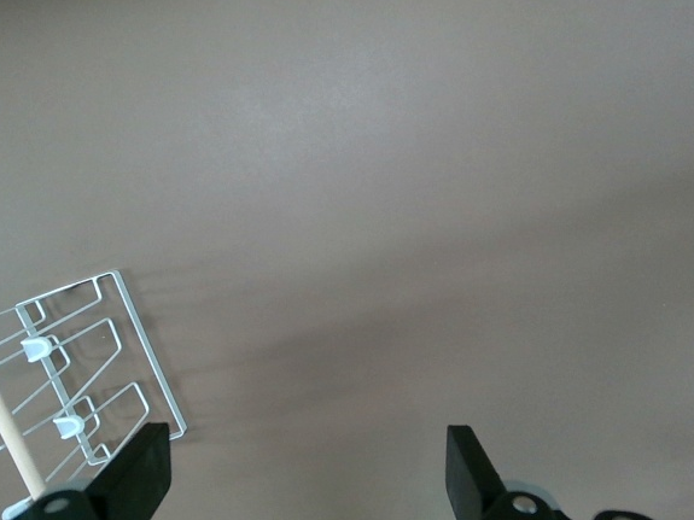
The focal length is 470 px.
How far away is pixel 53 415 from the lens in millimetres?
588

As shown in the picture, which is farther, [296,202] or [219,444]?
[219,444]

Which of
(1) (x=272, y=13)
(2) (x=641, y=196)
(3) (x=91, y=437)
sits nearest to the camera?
(1) (x=272, y=13)

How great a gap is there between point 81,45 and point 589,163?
60.3 cm

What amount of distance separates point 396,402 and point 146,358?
32.3 centimetres

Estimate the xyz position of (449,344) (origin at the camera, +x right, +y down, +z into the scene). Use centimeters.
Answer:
(12.9, 10.6, 59.1)

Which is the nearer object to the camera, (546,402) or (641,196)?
(641,196)

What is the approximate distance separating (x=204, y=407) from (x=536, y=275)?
45.1 centimetres

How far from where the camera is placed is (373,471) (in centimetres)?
62.1

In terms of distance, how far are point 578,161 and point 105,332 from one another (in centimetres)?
61.3

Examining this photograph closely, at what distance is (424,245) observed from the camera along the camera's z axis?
56.8cm

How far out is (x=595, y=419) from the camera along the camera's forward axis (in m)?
0.614

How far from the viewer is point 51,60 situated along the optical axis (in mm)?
521

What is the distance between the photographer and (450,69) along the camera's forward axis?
0.531 meters

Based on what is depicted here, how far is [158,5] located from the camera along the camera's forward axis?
51.3 centimetres

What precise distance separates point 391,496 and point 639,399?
34.8cm

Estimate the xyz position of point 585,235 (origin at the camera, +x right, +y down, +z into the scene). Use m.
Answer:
(0.290, -0.029, 0.569)

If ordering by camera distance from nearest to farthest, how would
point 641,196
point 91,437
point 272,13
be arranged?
point 272,13 < point 641,196 < point 91,437

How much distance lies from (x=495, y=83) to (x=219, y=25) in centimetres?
32.1

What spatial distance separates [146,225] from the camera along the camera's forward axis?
0.557 m

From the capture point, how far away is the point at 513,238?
568 millimetres

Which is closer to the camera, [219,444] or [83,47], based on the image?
[83,47]

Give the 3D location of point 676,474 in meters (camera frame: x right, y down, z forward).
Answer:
(0.441, 0.287, 0.630)
